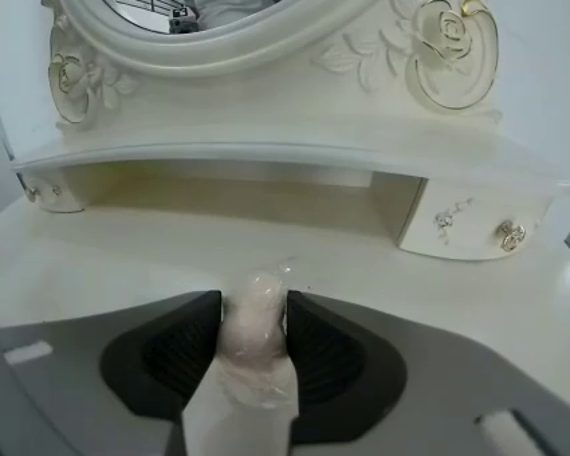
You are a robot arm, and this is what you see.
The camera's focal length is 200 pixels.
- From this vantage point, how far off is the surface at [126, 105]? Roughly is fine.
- 20 cm.
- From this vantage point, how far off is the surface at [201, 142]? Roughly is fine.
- 14 cm.
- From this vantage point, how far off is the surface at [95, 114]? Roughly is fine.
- 21 cm.
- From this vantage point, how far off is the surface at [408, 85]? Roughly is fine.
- 17 cm.
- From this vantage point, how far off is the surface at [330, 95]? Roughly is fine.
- 19 cm.
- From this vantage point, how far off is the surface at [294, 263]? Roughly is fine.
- 17 cm.
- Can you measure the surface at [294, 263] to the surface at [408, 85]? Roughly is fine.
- 22 cm.
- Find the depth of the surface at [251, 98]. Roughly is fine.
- 20 cm.
